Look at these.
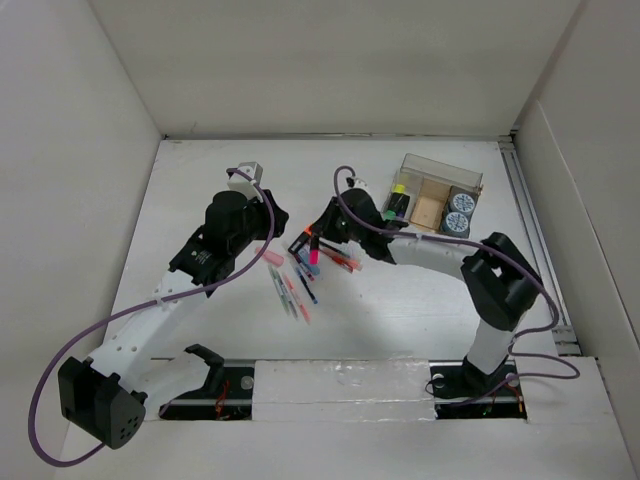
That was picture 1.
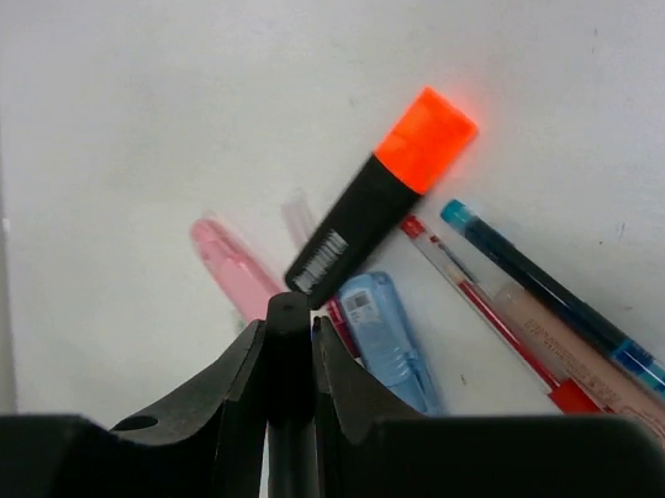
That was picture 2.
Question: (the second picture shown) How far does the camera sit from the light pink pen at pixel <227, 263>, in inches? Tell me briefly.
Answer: Roughly 10.6 in from the viewpoint.

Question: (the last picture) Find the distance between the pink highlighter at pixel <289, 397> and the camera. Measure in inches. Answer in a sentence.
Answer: I'd estimate 5.0 in.

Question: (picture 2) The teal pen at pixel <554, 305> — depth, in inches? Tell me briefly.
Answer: Somewhere near 6.7 in.

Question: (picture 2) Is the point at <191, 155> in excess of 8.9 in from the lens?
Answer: yes

